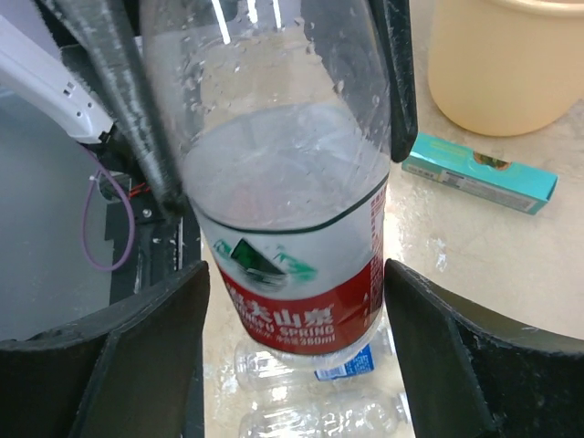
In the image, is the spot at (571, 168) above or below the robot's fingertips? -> Above.
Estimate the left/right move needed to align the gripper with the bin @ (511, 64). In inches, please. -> Right 8.9 inches.
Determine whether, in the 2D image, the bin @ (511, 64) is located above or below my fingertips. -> Above.
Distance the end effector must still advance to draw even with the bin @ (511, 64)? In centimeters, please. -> Approx. 29.2 centimeters.
